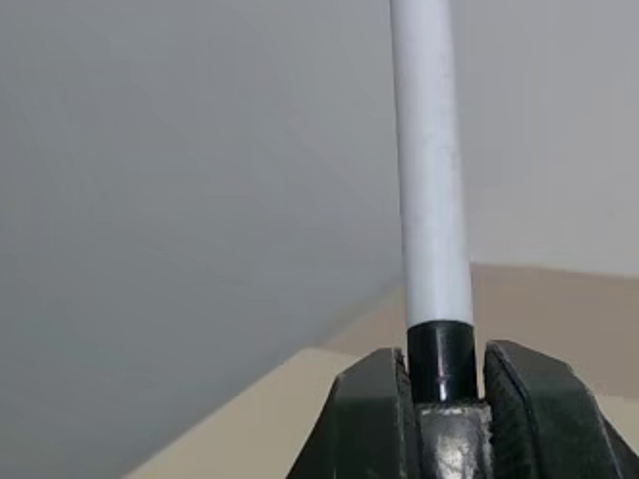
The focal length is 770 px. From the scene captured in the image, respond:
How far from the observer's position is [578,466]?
6.4 centimetres

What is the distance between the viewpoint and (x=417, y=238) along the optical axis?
0.102m

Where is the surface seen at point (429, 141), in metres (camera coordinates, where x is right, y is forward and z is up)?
(0.015, 0.104, 0.013)

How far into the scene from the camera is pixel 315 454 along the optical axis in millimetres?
69

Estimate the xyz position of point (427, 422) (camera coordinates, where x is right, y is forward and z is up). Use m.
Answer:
(0.012, 0.081, -0.020)

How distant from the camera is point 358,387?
8.1cm

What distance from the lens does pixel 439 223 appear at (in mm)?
101

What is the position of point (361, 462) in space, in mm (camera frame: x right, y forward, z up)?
(4, 67, -20)

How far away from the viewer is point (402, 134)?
10.8 centimetres

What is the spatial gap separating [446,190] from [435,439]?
0.121 ft

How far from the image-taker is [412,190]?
0.104 metres

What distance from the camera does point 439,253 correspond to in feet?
0.327

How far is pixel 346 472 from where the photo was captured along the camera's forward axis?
0.218ft
